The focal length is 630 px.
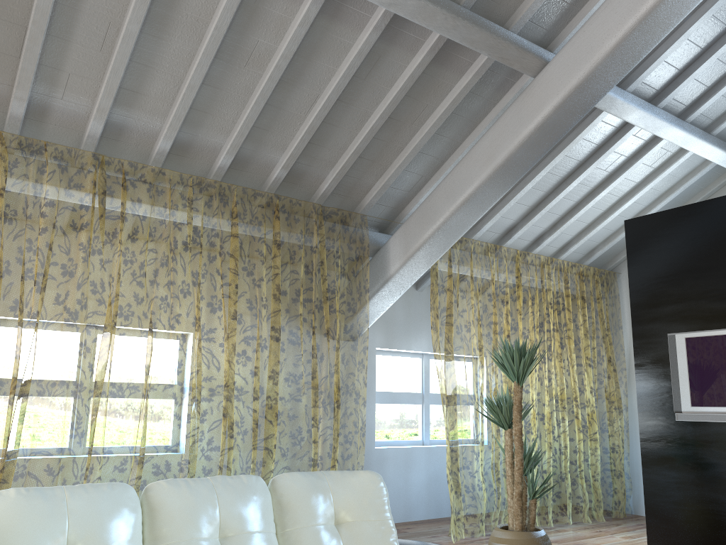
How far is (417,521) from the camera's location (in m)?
5.95

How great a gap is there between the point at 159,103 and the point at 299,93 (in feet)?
2.89

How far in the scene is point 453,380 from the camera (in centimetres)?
2220

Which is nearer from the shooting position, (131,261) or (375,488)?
(375,488)

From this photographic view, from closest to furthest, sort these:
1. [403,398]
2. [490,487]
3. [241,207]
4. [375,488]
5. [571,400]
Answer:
[375,488]
[403,398]
[241,207]
[490,487]
[571,400]

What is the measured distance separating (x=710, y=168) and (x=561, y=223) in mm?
1447

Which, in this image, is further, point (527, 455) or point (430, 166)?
point (430, 166)

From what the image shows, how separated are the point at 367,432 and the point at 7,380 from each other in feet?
18.2

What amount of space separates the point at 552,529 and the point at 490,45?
4237 millimetres

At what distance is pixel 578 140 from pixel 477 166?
46.8 inches

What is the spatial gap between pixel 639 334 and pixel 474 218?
1.64 meters

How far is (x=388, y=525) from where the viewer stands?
2436 millimetres

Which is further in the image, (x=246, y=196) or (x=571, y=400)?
(x=571, y=400)

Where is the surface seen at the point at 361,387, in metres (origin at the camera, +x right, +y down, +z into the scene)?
(-0.03, 1.84, 10.02)

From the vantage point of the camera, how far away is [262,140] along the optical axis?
436cm

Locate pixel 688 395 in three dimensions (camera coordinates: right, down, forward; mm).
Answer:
(2358, 892, 4561)

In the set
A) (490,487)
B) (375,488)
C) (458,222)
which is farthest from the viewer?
(490,487)

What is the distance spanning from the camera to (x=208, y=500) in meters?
2.14

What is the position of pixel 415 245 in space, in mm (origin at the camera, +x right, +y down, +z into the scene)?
(411, -207, 4892)

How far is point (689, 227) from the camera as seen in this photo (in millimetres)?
4775

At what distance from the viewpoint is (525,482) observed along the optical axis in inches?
171

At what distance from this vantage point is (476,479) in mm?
9662

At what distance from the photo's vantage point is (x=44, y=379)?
8.57 m
